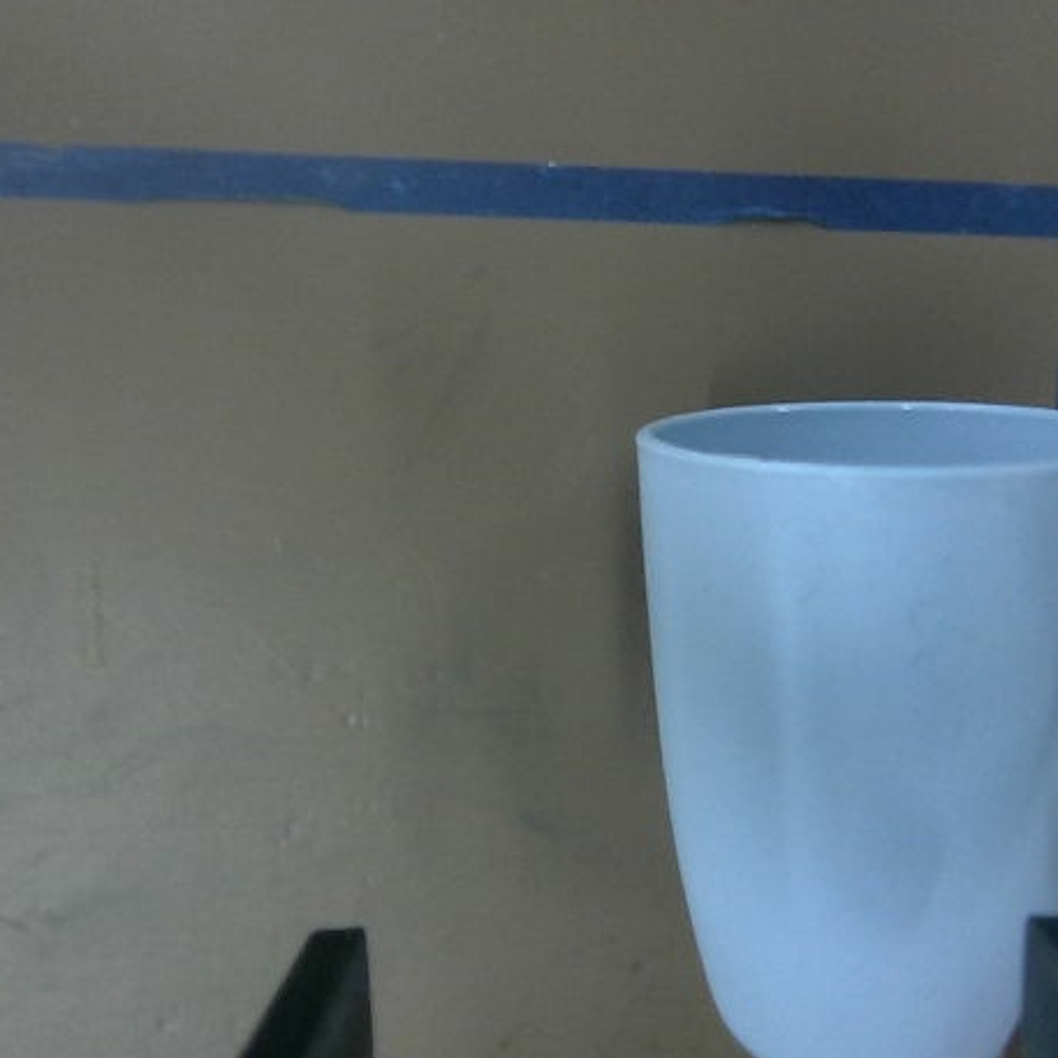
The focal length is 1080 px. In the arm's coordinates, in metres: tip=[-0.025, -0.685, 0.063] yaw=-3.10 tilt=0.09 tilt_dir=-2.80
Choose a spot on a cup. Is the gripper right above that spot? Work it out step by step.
Cup: at (890, 579)
Where the gripper would land: (644, 821)
Error right in the picture ≈ 0.023 m
Error up in the picture ≈ 0.056 m
Picture right, in the arm's axes = (cos(yaw), sin(yaw)) = (cos(-3.10), sin(-3.10)) = (-0.999, -0.042)
Picture up, in the arm's axes = (-sin(yaw), cos(yaw)) = (0.042, -0.999)
Move = error right * picture right + error up * picture up = 0.023 * (-0.999, -0.042) + 0.056 * (0.042, -0.999) = (-0.021, -0.057) m
New position = tip + move = (-0.025, -0.685) + (-0.021, -0.057) = (-0.046, -0.742) m
Distance to move = sqrt((-0.021)^2 + (-0.057)^2) = 0.061 m
Lined up (within 0.02 m)? 0.061 >= 0.02, so no
